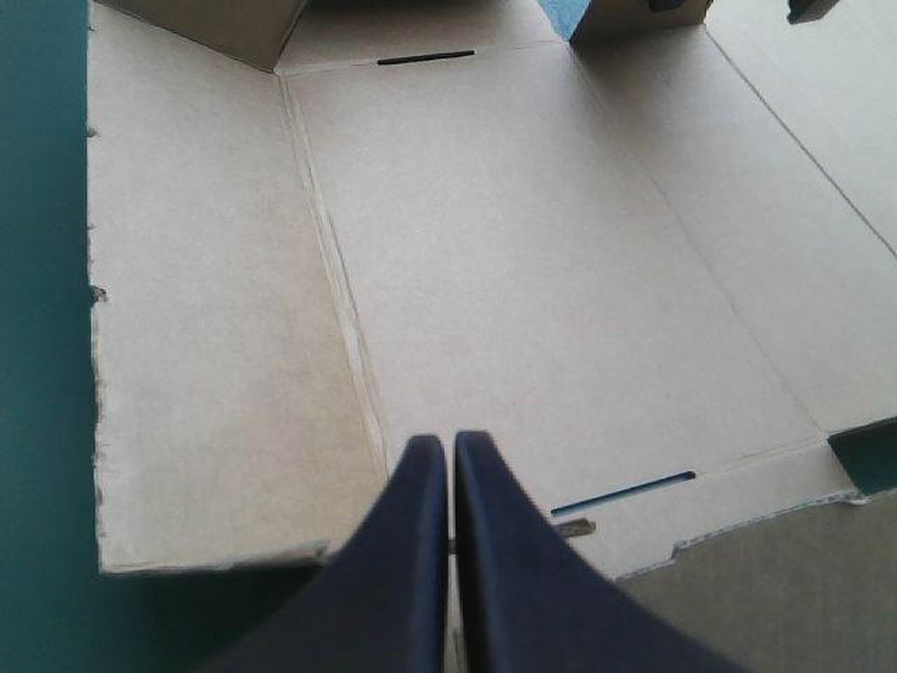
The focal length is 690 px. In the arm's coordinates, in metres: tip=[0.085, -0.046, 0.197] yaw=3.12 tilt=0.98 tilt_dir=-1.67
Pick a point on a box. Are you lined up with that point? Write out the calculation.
Box: pixel (533, 281)
Going straight down, the gripper lands at: (407, 636)
Error right in the picture ≈ 0.058 m
Error up in the picture ≈ 0.150 m
Picture right, in the arm's axes = (cos(yaw), sin(yaw)) = (cos(3.12), sin(3.12)) = (-1.000, 0.022)
Picture up, in the arm's axes = (-sin(yaw), cos(yaw)) = (-0.022, -1.000)
Move = error right * picture right + error up * picture up = 0.058 * (-1.000, 0.022) + 0.150 * (-0.022, -1.000) = (-0.061, -0.149) m
Goal = tip + move = (0.085, -0.046) + (-0.061, -0.149) = (0.024, -0.195) m
Distance to move = sqrt((-0.061)^2 + (-0.149)^2) = 0.161 m
Lined up (within 0.02 m)? 0.161 >= 0.02, so no
